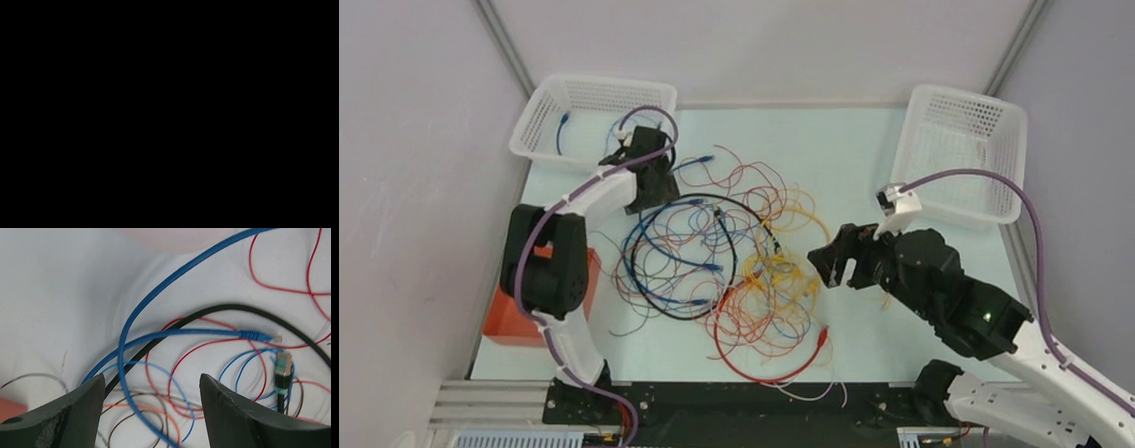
<question>How far forward of the tool tip is the blue plug at 259,335, along the tool axis?</question>
<answer>about 7.1 cm</answer>
<question>What lateral offset do the fingertips have to make up to be aligned with the blue plug at 259,335?</question>
<answer>10.8 cm right</answer>
